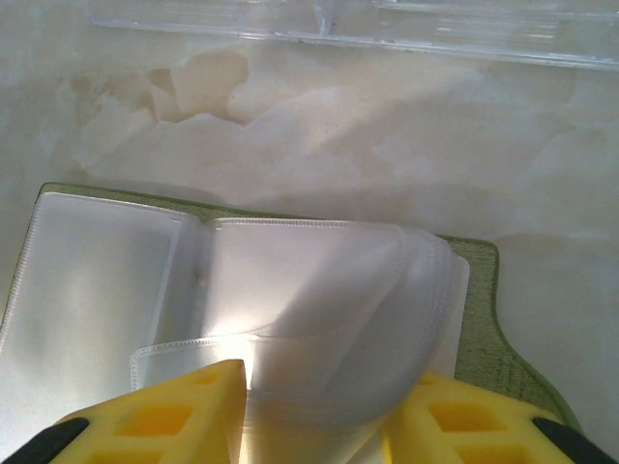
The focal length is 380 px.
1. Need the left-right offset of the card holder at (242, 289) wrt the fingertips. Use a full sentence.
For the fingers to line up with the card holder at (242, 289), the hand should shift 2.0 centimeters left.
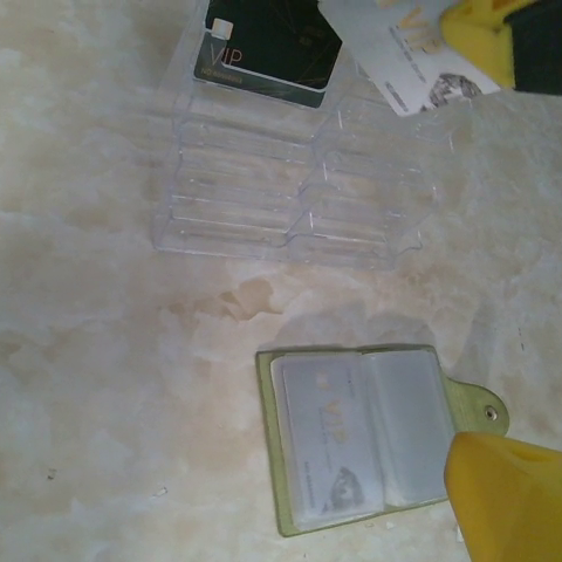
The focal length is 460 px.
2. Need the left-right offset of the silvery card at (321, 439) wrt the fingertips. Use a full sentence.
For the fingers to line up with the silvery card at (321, 439), the hand should shift 6.4 centimeters right.
